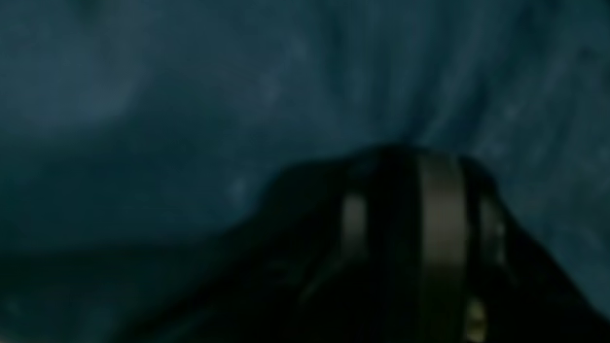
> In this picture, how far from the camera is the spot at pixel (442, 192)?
roughly 8.7 centimeters
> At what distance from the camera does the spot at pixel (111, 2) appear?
roughly 10.2 centimeters
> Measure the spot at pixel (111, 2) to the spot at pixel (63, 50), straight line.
roughly 1.1 centimeters
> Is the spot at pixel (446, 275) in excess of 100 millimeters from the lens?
no
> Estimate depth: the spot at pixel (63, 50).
roughly 10.2 centimeters
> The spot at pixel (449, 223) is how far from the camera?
roughly 8.4 centimeters
